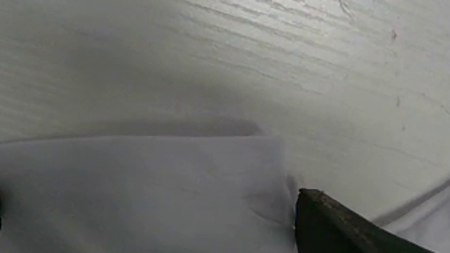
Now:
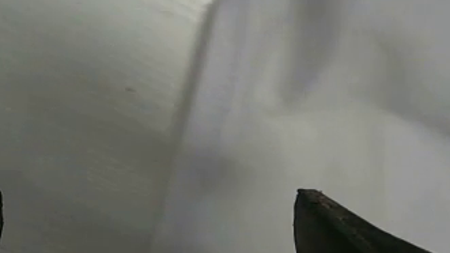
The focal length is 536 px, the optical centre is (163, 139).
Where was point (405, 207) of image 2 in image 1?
out of view
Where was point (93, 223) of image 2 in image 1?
out of view
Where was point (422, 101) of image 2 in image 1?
out of view
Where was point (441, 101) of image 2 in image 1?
out of view
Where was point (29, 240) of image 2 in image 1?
out of view
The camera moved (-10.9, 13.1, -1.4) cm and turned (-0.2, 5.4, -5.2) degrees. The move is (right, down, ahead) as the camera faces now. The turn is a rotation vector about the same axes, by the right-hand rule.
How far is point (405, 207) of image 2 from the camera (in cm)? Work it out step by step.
Match in image 1: out of view, so can't triangulate
Depth by eye: about 21.0 cm
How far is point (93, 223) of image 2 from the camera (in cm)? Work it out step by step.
Match in image 1: out of view, so can't triangulate
Depth by eye: about 19.7 cm
